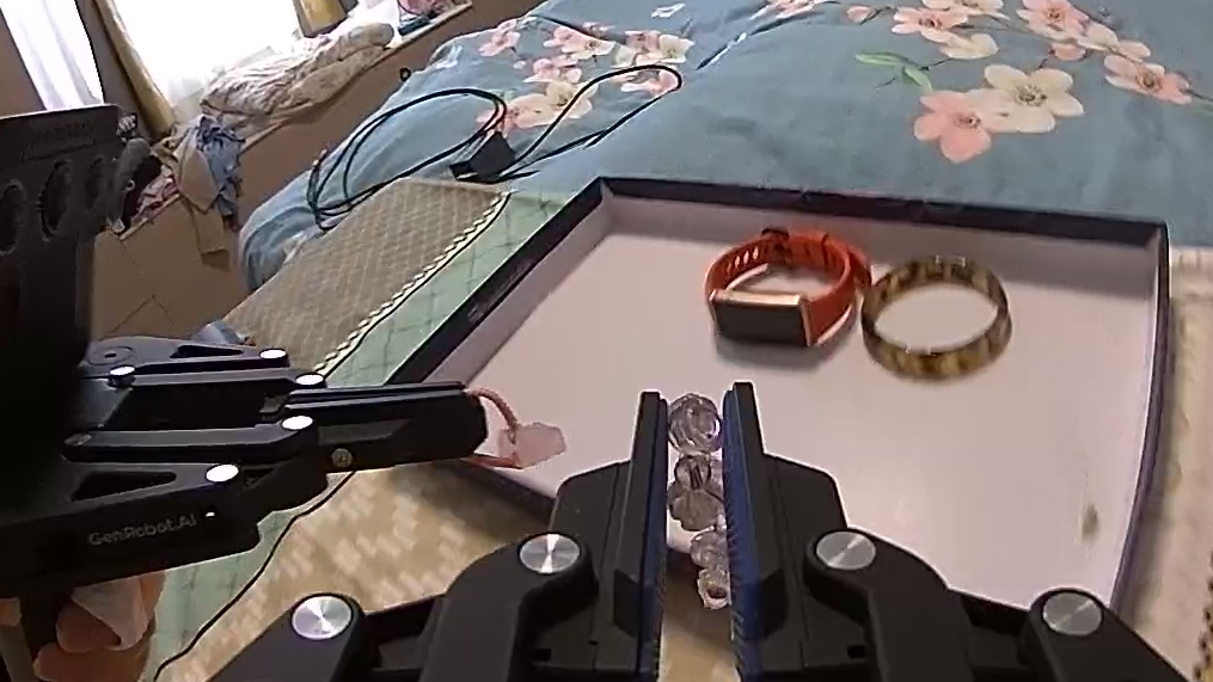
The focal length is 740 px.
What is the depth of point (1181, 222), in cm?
39.2
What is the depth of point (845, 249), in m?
0.32
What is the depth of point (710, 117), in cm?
63.3
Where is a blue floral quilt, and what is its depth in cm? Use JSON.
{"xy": [1133, 1], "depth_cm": 70.4}
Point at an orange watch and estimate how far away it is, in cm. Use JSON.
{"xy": [747, 314], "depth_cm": 30.4}
